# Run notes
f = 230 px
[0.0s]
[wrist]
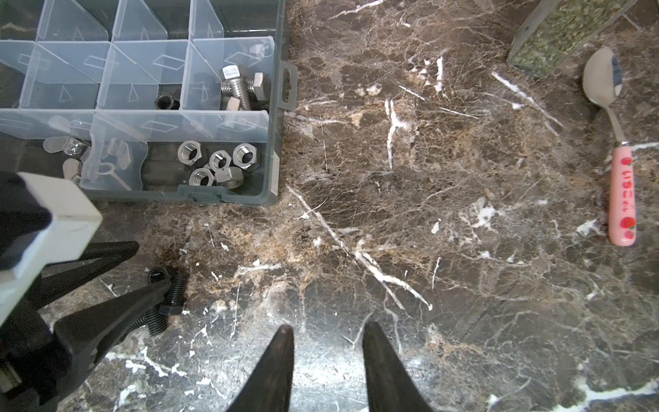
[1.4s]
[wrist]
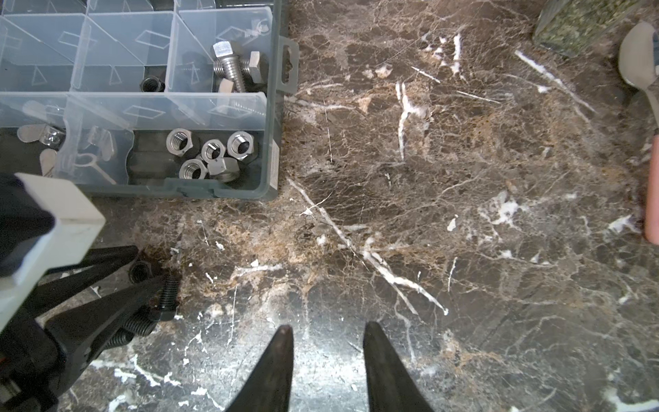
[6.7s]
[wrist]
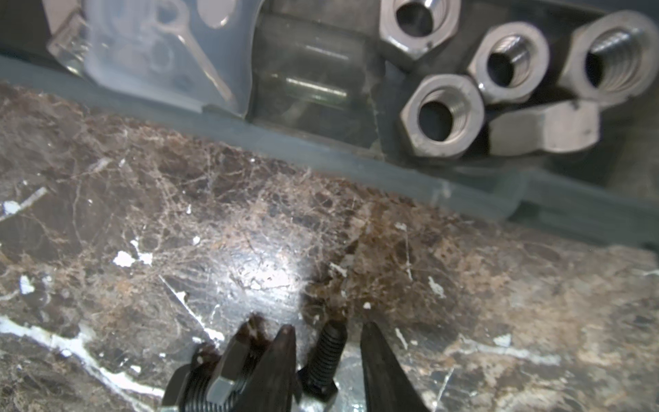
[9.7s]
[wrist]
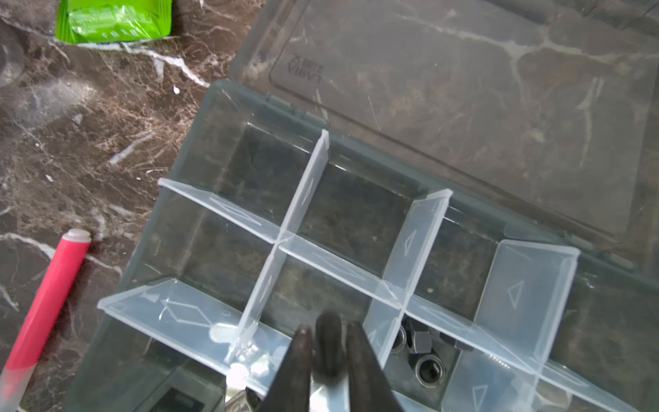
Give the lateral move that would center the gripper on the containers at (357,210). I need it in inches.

0.9 inches to the right

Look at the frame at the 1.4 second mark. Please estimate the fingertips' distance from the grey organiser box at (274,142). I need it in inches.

5.3 inches

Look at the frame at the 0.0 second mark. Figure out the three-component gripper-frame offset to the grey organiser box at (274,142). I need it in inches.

1.7 inches to the left, 1.6 inches up, 5.4 inches forward

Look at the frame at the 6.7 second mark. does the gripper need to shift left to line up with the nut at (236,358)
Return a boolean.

true

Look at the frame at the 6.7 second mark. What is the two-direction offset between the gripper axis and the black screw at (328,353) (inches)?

0.0 inches to the right, 0.3 inches down

